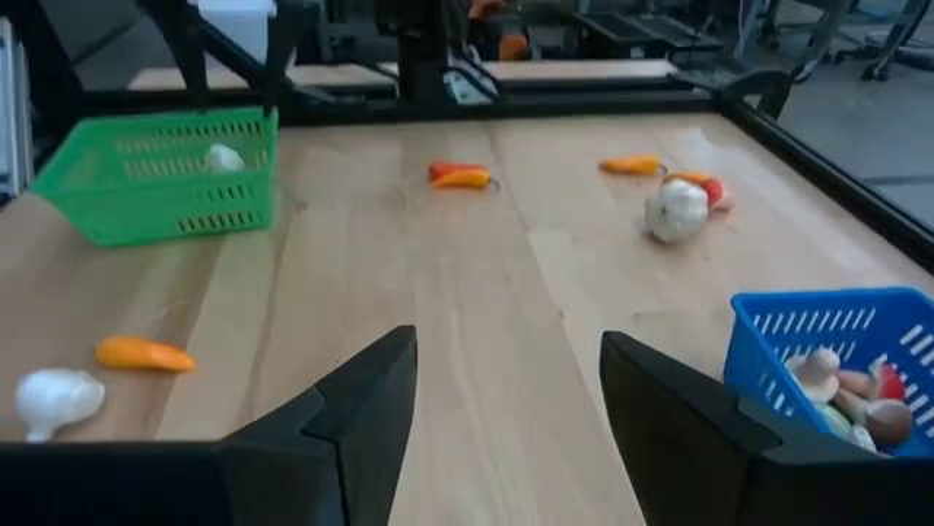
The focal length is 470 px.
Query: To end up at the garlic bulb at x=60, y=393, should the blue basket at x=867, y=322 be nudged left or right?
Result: left
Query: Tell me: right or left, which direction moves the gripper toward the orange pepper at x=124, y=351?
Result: left
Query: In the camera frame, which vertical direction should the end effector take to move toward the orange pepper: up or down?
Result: down
